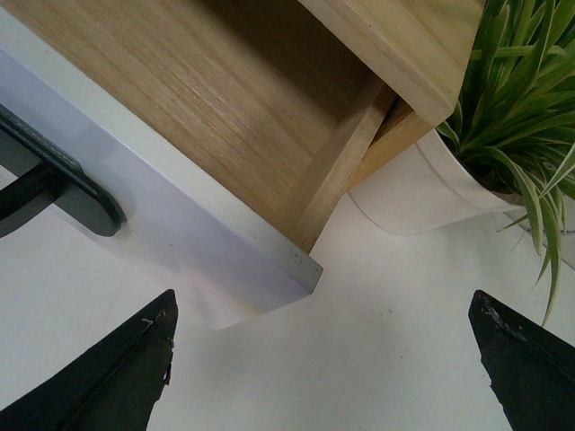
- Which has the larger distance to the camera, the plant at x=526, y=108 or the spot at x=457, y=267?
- The spot at x=457, y=267 is further.
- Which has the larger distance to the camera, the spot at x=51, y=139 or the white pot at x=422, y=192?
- The white pot at x=422, y=192 is further.
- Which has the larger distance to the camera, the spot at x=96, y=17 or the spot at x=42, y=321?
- The spot at x=42, y=321 is further.
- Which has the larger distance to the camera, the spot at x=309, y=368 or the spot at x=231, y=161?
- The spot at x=309, y=368 is further.
